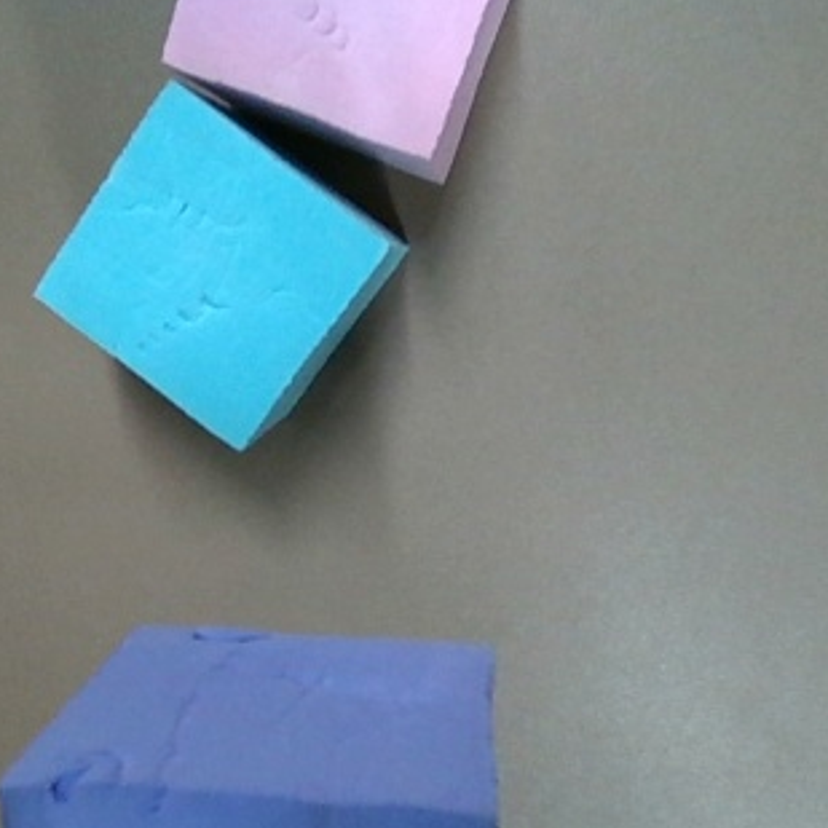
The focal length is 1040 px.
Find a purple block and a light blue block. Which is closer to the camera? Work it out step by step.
Purple block: at (250, 826), depth ~ 12.1 cm
Light blue block: at (213, 269), depth ~ 23.3 cm
Comparison: 12.1 < 23.3
Closer: purple block
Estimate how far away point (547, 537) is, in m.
0.297
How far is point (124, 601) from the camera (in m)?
0.319
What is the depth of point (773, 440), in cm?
28.1
